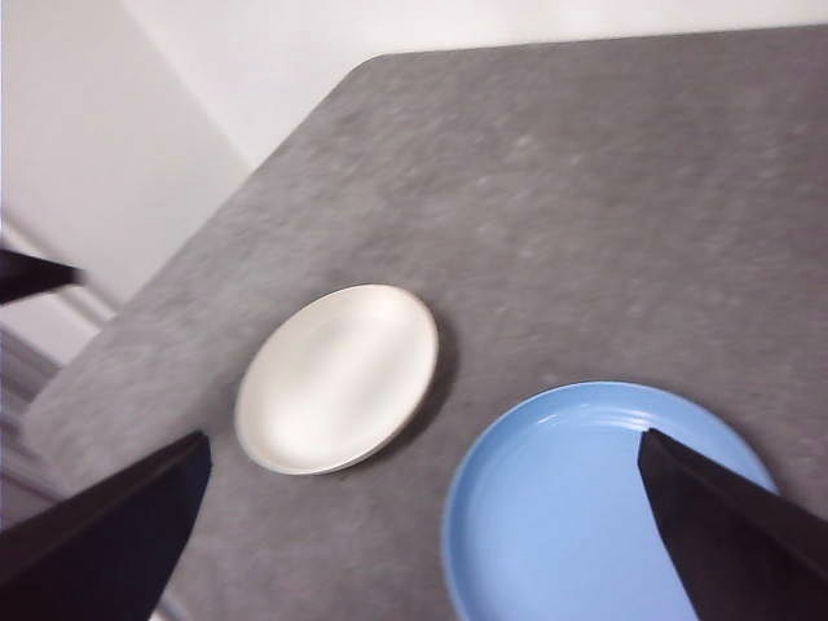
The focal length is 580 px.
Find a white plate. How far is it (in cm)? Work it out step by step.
Position in the image: (338, 381)
Edges: (256, 461), (419, 299)
Size in pixels = sqrt((419 - 256)**2 + (461 - 299)**2) = 230 px
Actual size ~ 20.1 cm
Distance = focal length * actual size / size in pixels = 580 * 20.1 / 230 = 50.7 cm
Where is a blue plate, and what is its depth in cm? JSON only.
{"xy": [550, 533], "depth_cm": 37.9}
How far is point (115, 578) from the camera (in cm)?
9.2
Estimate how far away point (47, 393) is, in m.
0.728
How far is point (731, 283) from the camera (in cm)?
44.6
